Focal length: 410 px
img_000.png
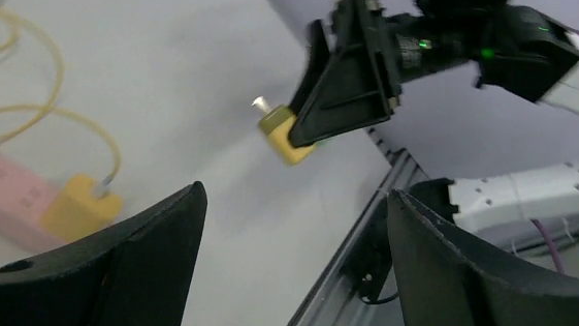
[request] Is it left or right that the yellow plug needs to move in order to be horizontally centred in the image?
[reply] Right.
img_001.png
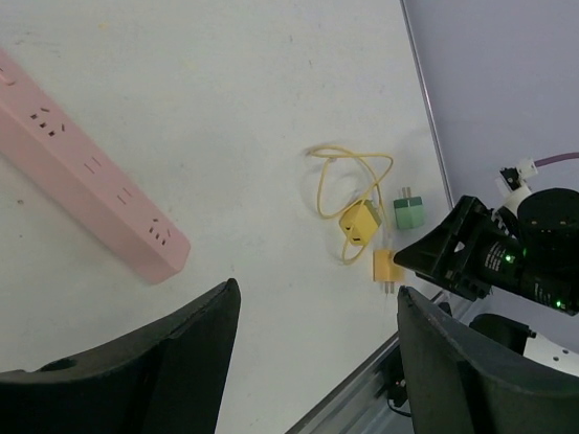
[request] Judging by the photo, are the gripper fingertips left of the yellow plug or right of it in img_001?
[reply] Left.
